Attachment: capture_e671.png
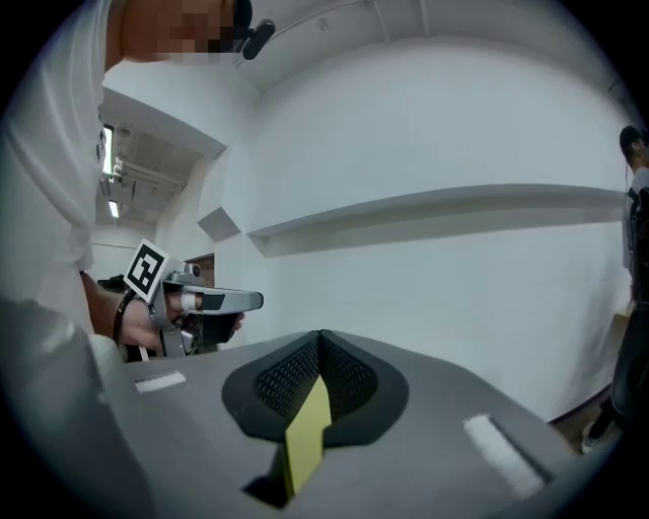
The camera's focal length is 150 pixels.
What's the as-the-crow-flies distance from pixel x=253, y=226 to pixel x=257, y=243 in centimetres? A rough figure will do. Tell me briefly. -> The real-world distance between pixel x=253, y=226 and pixel x=257, y=243 is approximately 15 centimetres.
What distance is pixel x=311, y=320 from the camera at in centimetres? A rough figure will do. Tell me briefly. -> The camera sees pixel x=311, y=320 at a depth of 84 centimetres.
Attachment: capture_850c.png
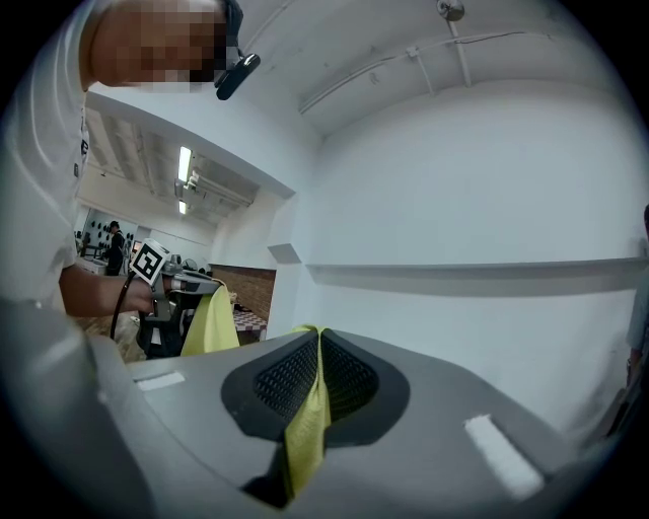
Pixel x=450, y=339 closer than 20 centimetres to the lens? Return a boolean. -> false
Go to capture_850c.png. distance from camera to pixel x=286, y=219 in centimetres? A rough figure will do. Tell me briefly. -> From the lens, pixel x=286, y=219 is about 135 centimetres away.
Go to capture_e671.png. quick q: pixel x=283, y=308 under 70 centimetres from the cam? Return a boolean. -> false
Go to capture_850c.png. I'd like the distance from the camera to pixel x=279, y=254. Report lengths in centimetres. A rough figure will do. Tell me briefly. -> From where the picture was taken, pixel x=279, y=254 is about 143 centimetres away.
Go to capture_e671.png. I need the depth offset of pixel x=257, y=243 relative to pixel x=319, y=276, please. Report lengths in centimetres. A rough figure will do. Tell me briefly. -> Behind pixel x=319, y=276, at a greater camera distance, sits pixel x=257, y=243, by 16 centimetres.
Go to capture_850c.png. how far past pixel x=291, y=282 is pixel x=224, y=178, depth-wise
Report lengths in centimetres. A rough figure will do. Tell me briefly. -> How much farther pixel x=224, y=178 is than pixel x=291, y=282 from the camera: 157 centimetres.
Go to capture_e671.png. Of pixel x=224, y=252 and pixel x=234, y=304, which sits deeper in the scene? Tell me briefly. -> Of pixel x=224, y=252 and pixel x=234, y=304, the more remote from the camera is pixel x=224, y=252.
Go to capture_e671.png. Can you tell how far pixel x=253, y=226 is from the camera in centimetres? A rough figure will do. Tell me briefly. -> The depth of pixel x=253, y=226 is 88 centimetres.
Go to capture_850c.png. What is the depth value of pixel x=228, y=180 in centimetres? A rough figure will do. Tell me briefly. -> Pixel x=228, y=180 lies at roughly 295 centimetres from the camera.
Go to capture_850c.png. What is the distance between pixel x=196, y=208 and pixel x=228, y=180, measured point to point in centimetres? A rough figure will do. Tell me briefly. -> A straight line from pixel x=196, y=208 to pixel x=228, y=180 would be 269 centimetres long.
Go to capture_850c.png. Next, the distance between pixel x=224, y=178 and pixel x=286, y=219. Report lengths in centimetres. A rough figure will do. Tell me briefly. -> A straight line from pixel x=224, y=178 to pixel x=286, y=219 would be 285 centimetres long.
